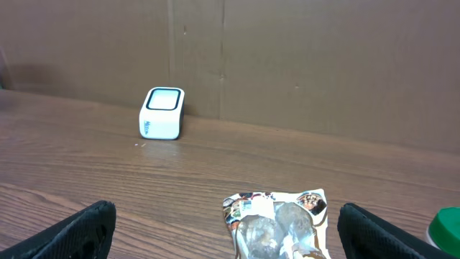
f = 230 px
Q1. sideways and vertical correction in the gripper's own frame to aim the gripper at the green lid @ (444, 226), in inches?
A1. right by 8.6 inches / down by 4.6 inches

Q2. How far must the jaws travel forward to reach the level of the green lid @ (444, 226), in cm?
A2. 10.3 centimetres

